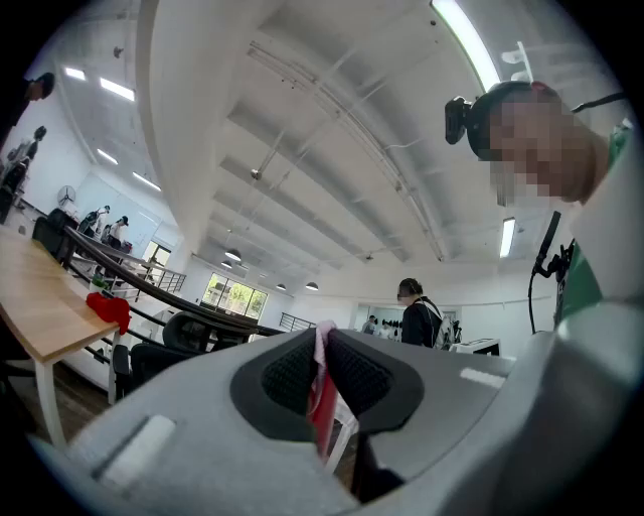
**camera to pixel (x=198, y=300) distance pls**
approximately 6.56 meters

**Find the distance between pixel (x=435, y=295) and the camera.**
approximately 4.18 meters

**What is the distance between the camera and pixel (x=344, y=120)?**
approximately 1.76 meters

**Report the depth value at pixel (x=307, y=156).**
approximately 2.73 meters

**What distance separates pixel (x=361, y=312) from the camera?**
approximately 6.59 meters

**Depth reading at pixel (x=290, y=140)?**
approximately 2.45 meters

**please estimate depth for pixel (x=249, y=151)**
approximately 2.93 meters

